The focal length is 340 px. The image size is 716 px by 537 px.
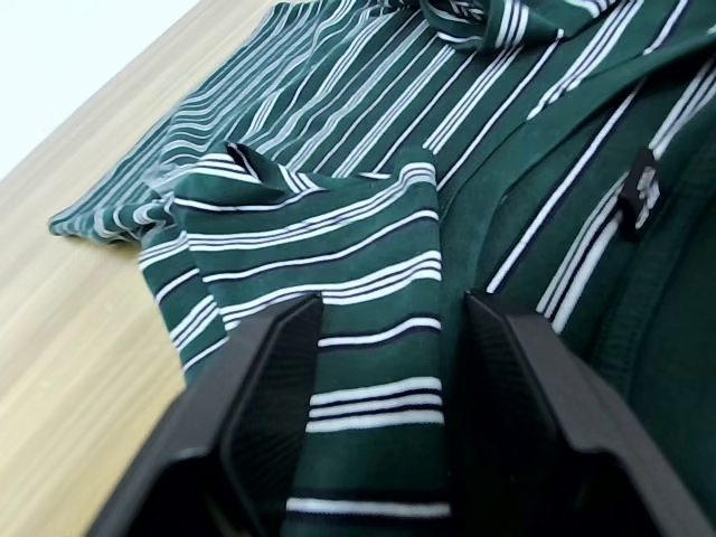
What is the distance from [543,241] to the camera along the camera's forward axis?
0.306ft

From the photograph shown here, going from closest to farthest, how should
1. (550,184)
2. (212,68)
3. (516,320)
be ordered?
(516,320) < (550,184) < (212,68)

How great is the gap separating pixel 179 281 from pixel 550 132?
144 millimetres

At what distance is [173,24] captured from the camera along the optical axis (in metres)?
0.505

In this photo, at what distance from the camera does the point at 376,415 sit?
0.262 ft

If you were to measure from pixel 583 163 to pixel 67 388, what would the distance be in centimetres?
23.4

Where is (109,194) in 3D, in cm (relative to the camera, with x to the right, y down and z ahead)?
(-19.9, -7.0, 26.0)

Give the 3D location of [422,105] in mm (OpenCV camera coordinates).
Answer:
(26, -88, 165)

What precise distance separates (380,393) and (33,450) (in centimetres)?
17.5

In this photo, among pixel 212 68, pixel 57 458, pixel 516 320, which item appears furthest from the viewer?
pixel 212 68

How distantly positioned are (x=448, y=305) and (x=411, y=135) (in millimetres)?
100

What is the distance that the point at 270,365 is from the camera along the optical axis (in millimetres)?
66

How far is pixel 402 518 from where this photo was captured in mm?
67

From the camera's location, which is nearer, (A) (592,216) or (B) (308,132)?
(A) (592,216)

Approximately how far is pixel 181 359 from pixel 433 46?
198 mm

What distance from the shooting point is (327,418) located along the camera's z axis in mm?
82

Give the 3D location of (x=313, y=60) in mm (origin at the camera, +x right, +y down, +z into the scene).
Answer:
(-39, -161, 244)

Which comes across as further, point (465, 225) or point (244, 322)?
point (465, 225)

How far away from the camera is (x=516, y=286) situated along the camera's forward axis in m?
0.090

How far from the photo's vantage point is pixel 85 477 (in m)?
0.134

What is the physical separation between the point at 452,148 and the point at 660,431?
0.370 feet

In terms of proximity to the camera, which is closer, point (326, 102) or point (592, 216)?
point (592, 216)

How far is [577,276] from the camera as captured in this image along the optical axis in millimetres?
84
